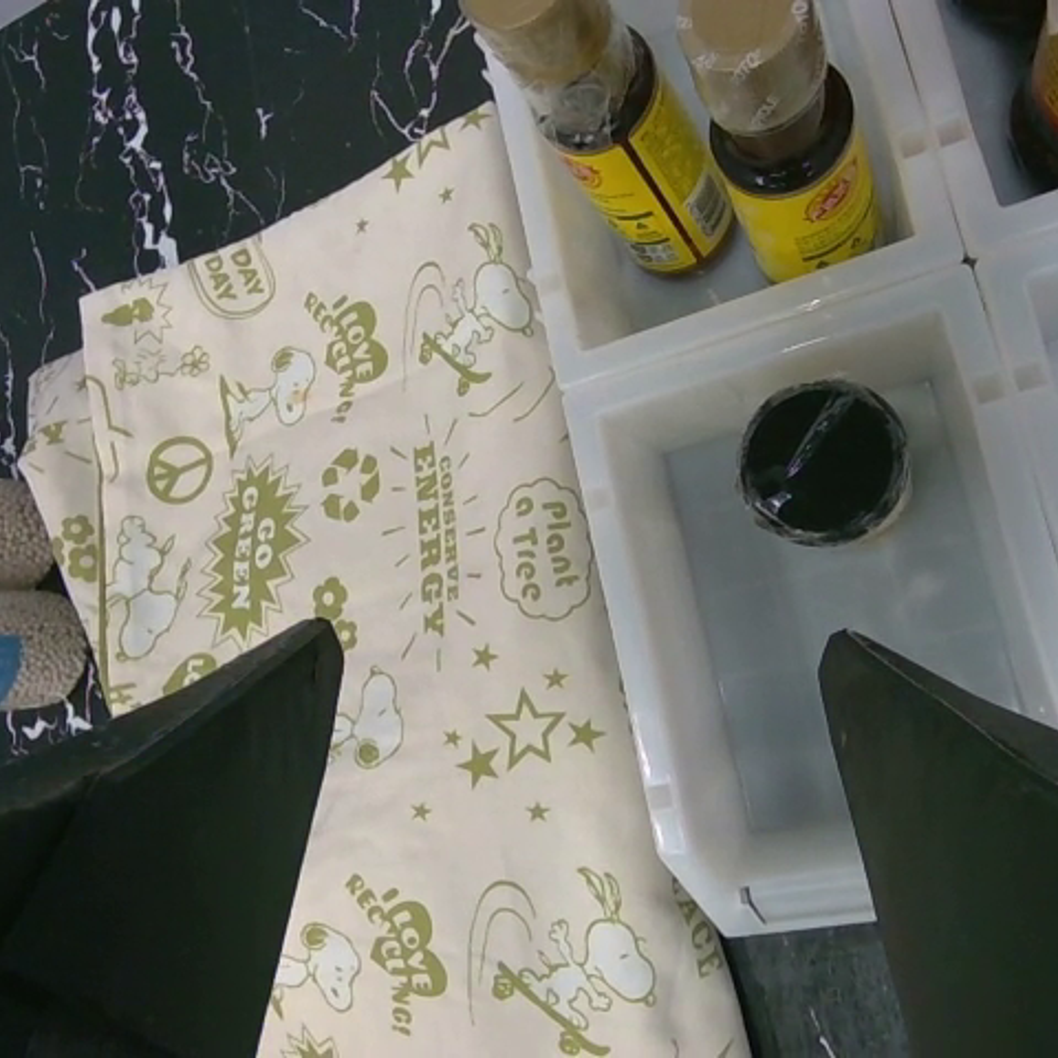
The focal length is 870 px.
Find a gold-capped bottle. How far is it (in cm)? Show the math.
Pixel: (605, 109)
Opposite edges: (557, 149), (663, 81)
Apparent span = sqrt((663 - 557)^2 + (149 - 81)^2) = 126 px
Physical span: about 3.4 cm
Distance from the camera = focal length * physical span / apparent span = 870 * 3.4 / 126 = 23.5 cm
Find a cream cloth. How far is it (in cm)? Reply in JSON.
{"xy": [300, 424], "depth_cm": 36.8}
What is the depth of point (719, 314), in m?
0.250
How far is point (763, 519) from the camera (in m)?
0.212
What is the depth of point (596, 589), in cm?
30.5
